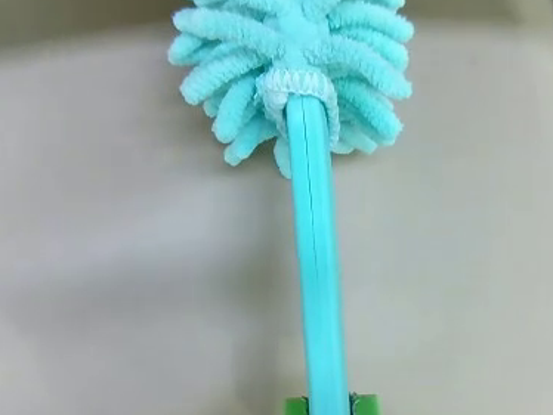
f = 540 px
camera range to pixel [253, 390]: 8 inches.
the teal duster at [315, 291] camera distance: 5 inches.
pixel [39, 400] or pixel [493, 279] nearer camera: Pixel [39, 400].
deeper object, pixel [354, 399] vs pixel [413, 70]: Pixel [413, 70].
depth reading for pixel [68, 130]: 8 inches.
range to pixel [513, 242]: 9 inches.
the teal duster at [315, 291] to pixel [493, 279] dist: 5 inches.
